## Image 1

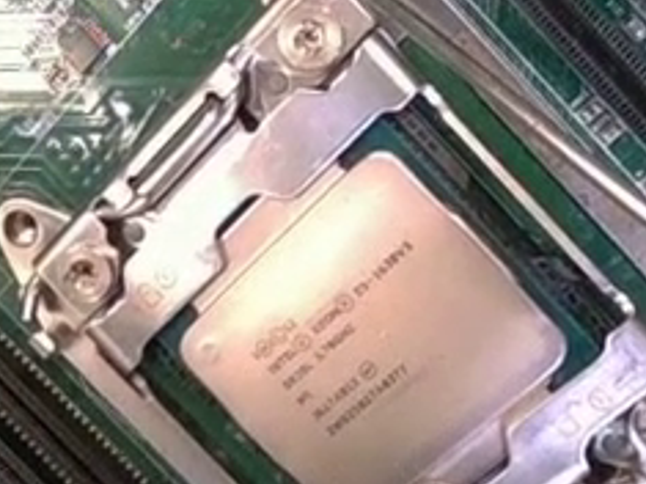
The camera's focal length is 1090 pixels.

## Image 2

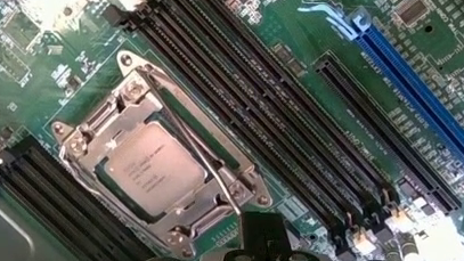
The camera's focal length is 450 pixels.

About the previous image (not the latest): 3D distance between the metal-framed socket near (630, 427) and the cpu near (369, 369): 1.4 inches
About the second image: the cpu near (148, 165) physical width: 1.6 inches
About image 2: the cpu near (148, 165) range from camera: 8.7 inches
